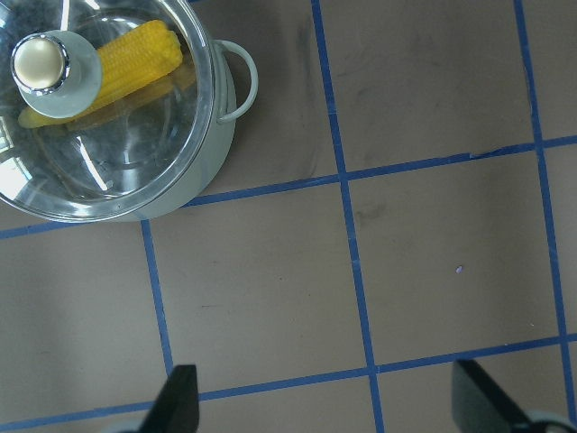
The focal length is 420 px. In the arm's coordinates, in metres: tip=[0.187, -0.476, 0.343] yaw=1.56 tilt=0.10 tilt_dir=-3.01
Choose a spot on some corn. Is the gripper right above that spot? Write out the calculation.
Corn: at (145, 54)
Where the gripper would land: (306, 266)
Gap right in the image ≈ -0.152 m
Gap up in the image ≈ 0.216 m
Image right, in the arm's axes = (cos(yaw), sin(yaw)) = (cos(1.56), sin(1.56)) = (0.011, 1.000)
Image up, in the arm's axes = (-sin(yaw), cos(yaw)) = (-1.000, 0.011)
Move = gap right × image right + gap up × image up = -0.152 × (0.011, 1.000) + 0.216 × (-1.000, 0.011) = (-0.218, -0.150) m
Target = tip + move = (0.187, -0.476) + (-0.218, -0.150) = (-0.031, -0.626) m
Length of the move = √((-0.218)² + (-0.150)²) = 0.265 m
Lined up (within 0.02 m)? 0.265 ≥ 0.02, so no
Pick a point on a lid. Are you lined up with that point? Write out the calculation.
Lid: at (95, 166)
Where the gripper would land: (306, 266)
Gap right in the image ≈ -0.223 m
Gap up in the image ≈ 0.116 m
Image right, in the arm's axes = (cos(yaw), sin(yaw)) = (cos(1.56), sin(1.56)) = (0.011, 1.000)
Image up, in the arm's axes = (-sin(yaw), cos(yaw)) = (-1.000, 0.011)
Move = gap right × image right + gap up × image up = -0.223 × (0.011, 1.000) + 0.116 × (-1.000, 0.011) = (-0.118, -0.222) m
Target = tip + move = (0.187, -0.476) + (-0.118, -0.222) = (0.069, -0.698) m
Length of the move = √((-0.118)² + (-0.222)²) = 0.251 m
Lined up (within 0.02 m)? 0.251 ≥ 0.02, so no
